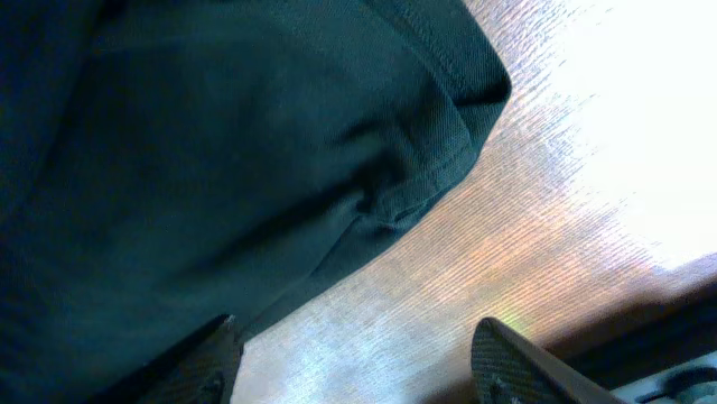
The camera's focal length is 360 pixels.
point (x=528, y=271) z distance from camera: 18.7 cm
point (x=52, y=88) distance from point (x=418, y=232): 17.6 cm
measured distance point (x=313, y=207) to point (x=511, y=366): 12.1 cm
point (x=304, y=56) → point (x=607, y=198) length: 14.6 cm
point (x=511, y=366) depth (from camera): 7.4 cm
